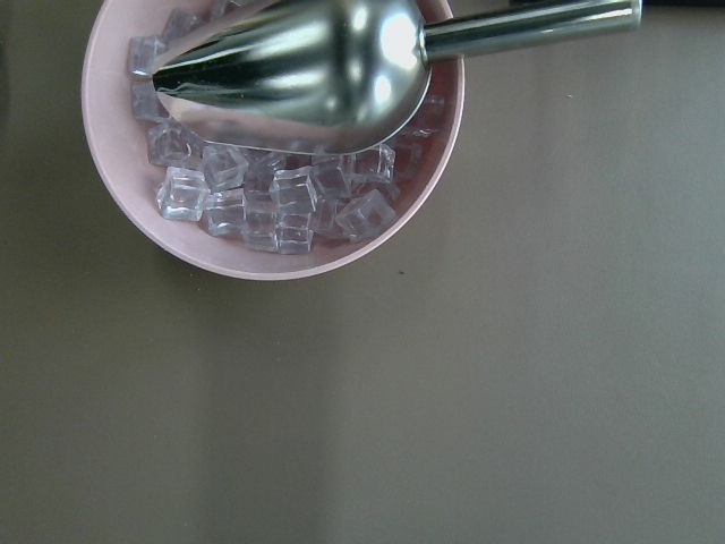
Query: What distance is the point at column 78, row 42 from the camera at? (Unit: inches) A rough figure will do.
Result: Roughly 15 in from the viewpoint.
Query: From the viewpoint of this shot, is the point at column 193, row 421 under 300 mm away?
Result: no
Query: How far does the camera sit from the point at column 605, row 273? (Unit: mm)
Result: Estimated at 349 mm.
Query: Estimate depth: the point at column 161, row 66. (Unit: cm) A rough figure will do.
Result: Its depth is about 28 cm.
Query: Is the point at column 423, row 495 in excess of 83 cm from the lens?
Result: no
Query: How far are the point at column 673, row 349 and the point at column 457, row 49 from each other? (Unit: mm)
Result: Roughly 245 mm in a straight line.
